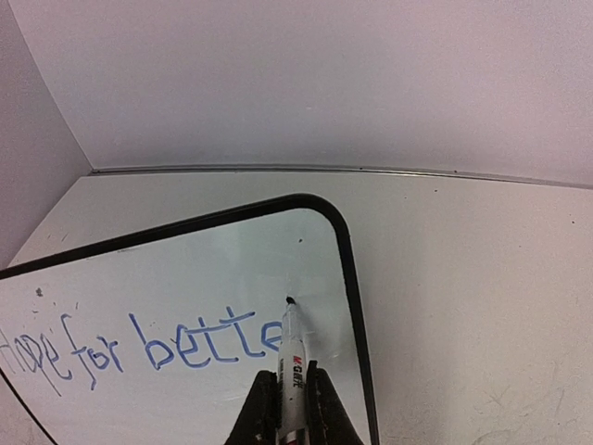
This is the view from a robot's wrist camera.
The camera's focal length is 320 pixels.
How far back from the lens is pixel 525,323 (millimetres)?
254 millimetres.

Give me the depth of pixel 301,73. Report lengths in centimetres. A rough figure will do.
43 centimetres.

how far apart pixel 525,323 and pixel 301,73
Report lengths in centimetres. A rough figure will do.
43 centimetres.

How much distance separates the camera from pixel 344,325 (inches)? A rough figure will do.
5 inches.

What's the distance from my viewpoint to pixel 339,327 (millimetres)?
138 millimetres.

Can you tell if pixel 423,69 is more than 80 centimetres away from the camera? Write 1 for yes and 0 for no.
0

